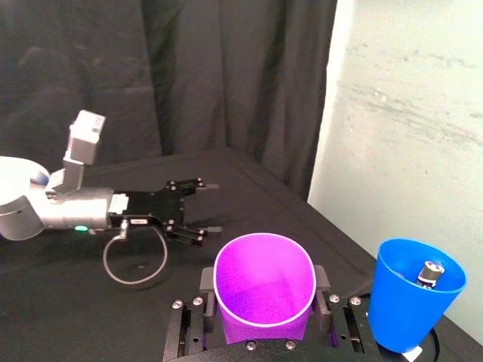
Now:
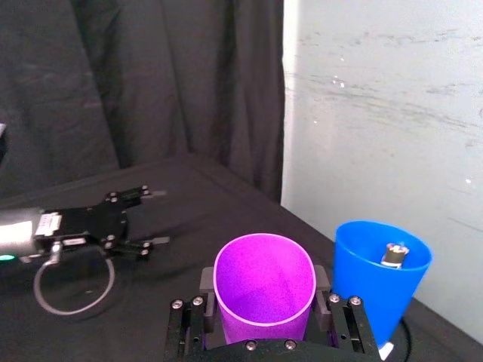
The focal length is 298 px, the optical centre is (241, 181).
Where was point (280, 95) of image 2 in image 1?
[320, 101]
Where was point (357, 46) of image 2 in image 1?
[404, 62]
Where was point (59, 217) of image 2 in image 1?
[127, 198]
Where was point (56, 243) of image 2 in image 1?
[124, 221]
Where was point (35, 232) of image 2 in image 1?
[108, 210]
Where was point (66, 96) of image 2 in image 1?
[123, 85]
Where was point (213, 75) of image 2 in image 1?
[259, 75]
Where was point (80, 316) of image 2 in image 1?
[137, 286]
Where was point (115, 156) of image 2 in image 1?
[159, 144]
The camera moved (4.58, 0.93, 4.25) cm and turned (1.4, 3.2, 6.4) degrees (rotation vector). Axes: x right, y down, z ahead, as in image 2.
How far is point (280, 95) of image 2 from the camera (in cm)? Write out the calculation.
Match in image 1: (320, 101)
Lens distortion: small
With the camera's turn undone = (320, 101) rotated by (-1.4, -3.2, -6.4) degrees = (293, 102)
Disparity in x = 293 − 280 = 13 px
Pixels from centre = 293 − 241 = 52 px
Depth = (focal length × move right − pixels from centre × move ahead) ÷ disparity = (298 × 4.58 − 52 × 4.25) ÷ 13 = (1364.84 − 221) ÷ 13 = 1143.84 ÷ 13 = 88.0 cm
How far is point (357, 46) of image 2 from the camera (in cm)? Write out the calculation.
Match in image 1: (404, 62)
Lens distortion: small
With the camera's turn undone = (404, 62) rotated by (-1.4, -3.2, -6.4) degrees = (368, 58)
Disparity in y = 58 − 46 = 12 px
Pixels from centre = 58 − 181 = -123 px
Depth = (focal length × move down − pixels from centre × move ahead) ÷ disparity = (298 × 0.93 − (-123) × 4.25) ÷ 12 = (277.14 − (-522.75)) ÷ 12 = 799.89 ÷ 12 = 66.7 cm
